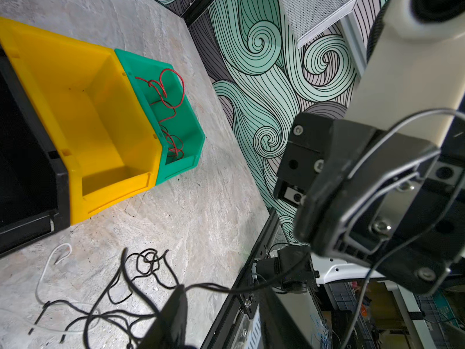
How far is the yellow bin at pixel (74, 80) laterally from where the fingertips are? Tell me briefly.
0.199 m to the left or so.
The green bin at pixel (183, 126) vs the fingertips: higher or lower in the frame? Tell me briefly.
The green bin at pixel (183, 126) is higher in the frame.
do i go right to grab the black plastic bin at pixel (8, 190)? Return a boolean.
False
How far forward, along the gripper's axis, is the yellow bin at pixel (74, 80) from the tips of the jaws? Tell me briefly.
That'd be 0.238 m.
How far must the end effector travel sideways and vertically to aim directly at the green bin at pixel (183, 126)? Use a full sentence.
The move is 0.073 m to the left and 0.002 m up.
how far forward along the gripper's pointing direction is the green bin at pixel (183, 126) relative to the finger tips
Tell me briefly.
The green bin at pixel (183, 126): 0.326 m.
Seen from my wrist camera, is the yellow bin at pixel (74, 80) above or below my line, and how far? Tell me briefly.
Go 0.081 m up.
